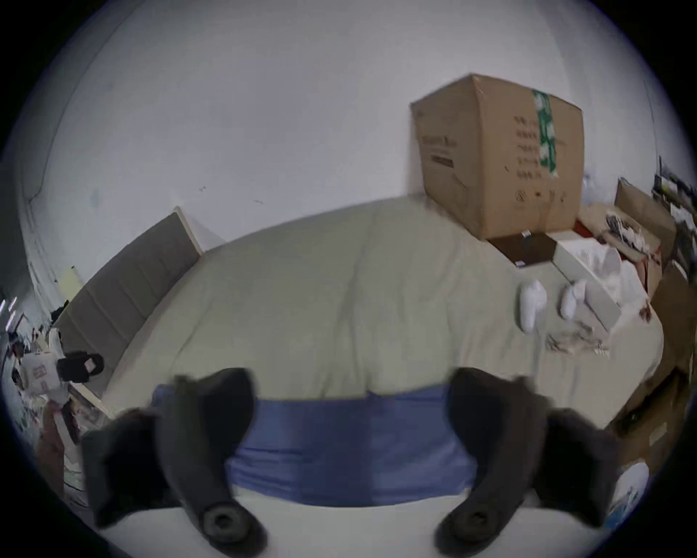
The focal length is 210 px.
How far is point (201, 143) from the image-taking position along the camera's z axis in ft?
2.64

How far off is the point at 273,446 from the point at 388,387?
0.709 ft

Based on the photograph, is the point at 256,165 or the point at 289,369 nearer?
the point at 289,369

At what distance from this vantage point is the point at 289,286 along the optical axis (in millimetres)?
593

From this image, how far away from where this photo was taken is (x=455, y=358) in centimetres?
30.8

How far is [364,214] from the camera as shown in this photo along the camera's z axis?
36.01 inches

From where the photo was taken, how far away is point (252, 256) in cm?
85.6

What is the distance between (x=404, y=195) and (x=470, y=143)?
1.990ft

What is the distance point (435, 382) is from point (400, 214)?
0.71 m

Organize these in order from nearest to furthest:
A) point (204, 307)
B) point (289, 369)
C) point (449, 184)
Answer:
1. point (289, 369)
2. point (204, 307)
3. point (449, 184)

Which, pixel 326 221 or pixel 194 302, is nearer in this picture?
pixel 194 302

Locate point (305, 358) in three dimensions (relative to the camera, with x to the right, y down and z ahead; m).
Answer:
(-0.084, 0.155, 0.383)

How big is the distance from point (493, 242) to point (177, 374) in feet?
3.30

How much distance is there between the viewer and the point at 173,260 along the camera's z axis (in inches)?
37.12

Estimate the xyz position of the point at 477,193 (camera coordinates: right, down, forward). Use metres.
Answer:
(0.395, -0.263, 0.515)

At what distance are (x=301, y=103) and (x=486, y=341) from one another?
46.37 inches

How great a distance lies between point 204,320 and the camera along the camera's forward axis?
563mm

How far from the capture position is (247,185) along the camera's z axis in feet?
3.27

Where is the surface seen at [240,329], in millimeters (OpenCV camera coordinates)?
(-289, 134, 493)

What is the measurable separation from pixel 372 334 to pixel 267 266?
0.52m

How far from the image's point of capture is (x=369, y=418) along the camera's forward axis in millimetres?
266

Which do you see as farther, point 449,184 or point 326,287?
point 449,184

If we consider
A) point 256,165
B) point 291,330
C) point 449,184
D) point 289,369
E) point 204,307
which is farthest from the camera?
point 256,165
